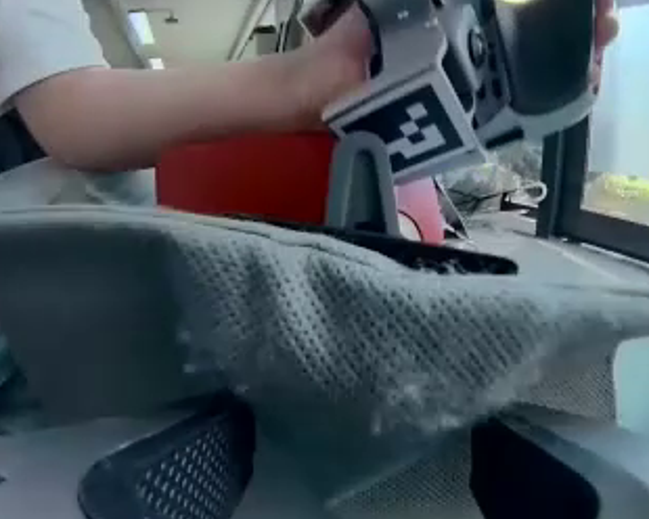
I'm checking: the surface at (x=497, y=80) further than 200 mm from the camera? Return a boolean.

false

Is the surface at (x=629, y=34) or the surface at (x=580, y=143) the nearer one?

the surface at (x=629, y=34)

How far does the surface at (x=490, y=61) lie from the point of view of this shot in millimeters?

125 mm

